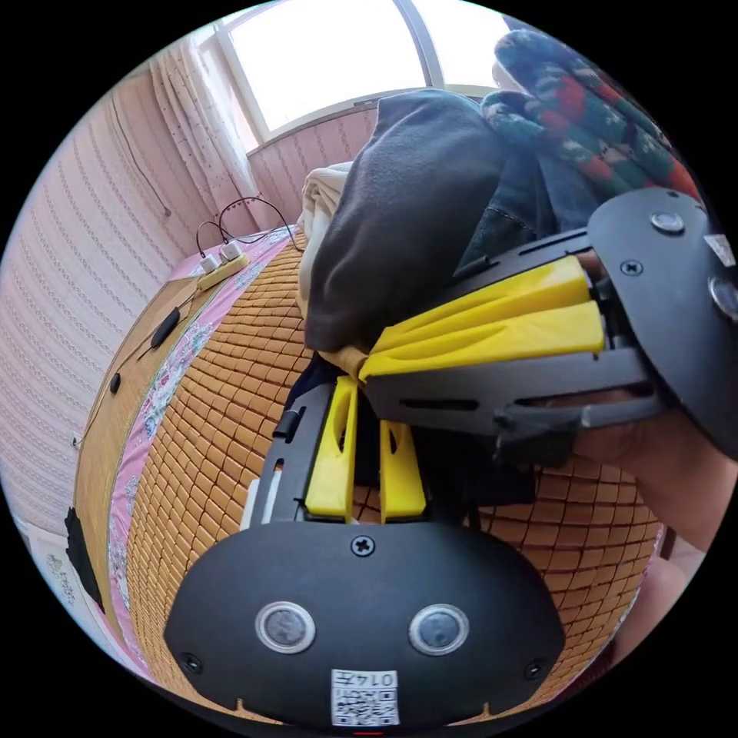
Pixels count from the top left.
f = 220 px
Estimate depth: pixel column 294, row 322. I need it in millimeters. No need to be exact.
about 290 mm
